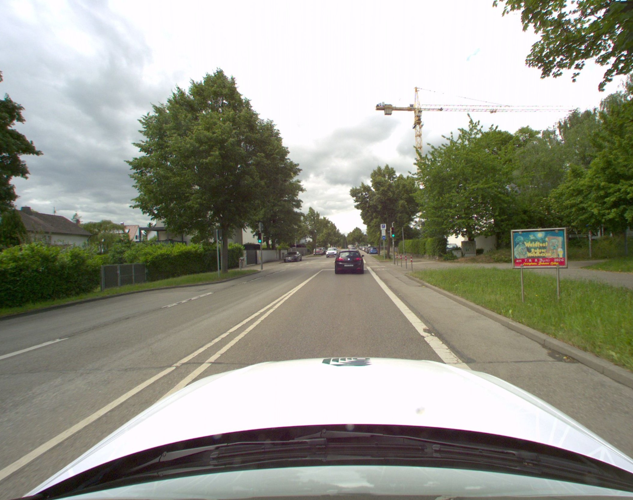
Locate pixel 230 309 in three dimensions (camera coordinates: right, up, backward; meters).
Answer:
(-2.23, -1.55, -8.03)

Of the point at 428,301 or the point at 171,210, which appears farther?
the point at 171,210

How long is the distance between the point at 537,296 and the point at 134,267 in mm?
23884

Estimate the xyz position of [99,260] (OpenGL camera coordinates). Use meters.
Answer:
(-13.21, -0.64, -19.30)

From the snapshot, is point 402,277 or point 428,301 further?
point 402,277

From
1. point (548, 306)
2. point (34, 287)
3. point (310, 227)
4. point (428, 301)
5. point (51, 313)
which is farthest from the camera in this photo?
point (310, 227)

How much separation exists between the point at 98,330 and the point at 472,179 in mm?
22145

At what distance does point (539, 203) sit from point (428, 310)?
71.5 ft

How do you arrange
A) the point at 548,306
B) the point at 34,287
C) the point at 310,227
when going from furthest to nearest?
the point at 310,227
the point at 34,287
the point at 548,306

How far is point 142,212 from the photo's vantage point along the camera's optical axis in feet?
56.3

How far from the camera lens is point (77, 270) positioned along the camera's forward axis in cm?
1759

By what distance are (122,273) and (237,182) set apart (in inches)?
411

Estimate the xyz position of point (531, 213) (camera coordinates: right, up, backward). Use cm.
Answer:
(1753, 296, -2226)

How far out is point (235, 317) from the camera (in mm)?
6978

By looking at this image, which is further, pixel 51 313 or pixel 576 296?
pixel 51 313

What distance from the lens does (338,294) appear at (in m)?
9.61

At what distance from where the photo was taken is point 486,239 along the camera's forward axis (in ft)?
85.7

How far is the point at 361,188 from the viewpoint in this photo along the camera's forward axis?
33016 millimetres

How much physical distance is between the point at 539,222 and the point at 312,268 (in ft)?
61.3

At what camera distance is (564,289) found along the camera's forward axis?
7100 mm

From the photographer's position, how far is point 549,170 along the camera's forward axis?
831 inches

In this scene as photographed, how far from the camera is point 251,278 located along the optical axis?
17.7m

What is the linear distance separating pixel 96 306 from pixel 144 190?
34.8ft
